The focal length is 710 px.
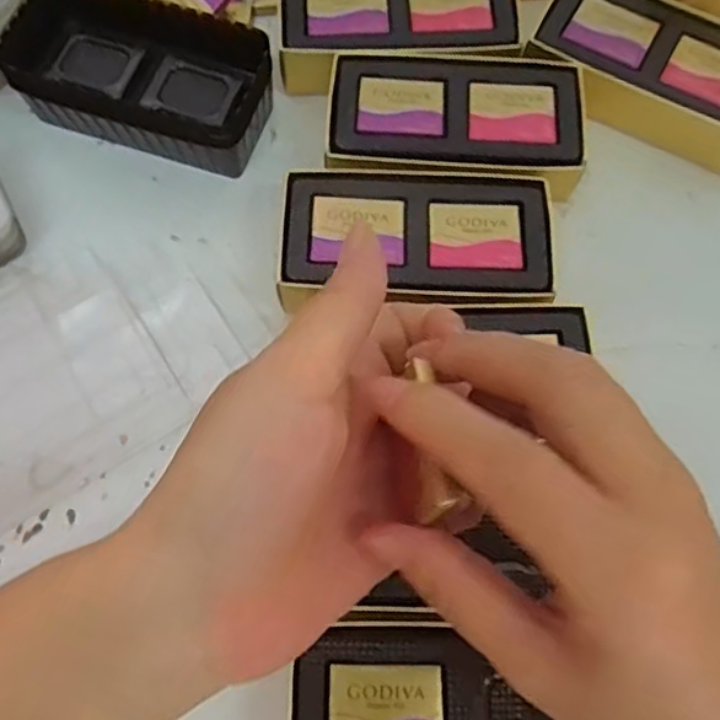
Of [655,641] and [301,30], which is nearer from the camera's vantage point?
[655,641]

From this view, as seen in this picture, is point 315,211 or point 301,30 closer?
point 315,211

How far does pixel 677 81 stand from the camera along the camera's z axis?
330 millimetres

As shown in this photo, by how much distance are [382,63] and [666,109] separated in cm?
13.3

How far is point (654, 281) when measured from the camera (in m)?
0.330

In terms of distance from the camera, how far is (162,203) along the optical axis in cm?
34.1

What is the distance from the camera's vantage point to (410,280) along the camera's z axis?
294mm

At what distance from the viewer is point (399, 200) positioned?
0.307 m

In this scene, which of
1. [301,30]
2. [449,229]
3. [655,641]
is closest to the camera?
[655,641]

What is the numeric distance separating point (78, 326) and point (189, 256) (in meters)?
0.058

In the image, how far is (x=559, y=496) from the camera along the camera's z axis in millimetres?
154

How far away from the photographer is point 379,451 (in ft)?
0.682

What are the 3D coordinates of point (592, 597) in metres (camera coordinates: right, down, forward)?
(0.050, 0.051, 0.153)

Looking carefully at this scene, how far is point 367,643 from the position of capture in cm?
24.8

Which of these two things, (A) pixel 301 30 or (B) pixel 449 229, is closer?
(B) pixel 449 229

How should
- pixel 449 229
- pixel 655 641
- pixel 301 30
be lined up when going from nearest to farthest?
pixel 655 641
pixel 449 229
pixel 301 30

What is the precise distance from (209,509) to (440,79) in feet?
0.815

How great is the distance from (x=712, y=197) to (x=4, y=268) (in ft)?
1.097

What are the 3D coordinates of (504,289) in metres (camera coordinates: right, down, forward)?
(0.060, -0.029, 0.295)

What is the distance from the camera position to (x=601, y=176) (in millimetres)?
347

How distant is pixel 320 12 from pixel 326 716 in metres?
0.304

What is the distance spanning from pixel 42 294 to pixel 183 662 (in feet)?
0.693

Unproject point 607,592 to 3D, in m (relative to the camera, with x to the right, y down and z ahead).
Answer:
(0.053, 0.050, 0.152)
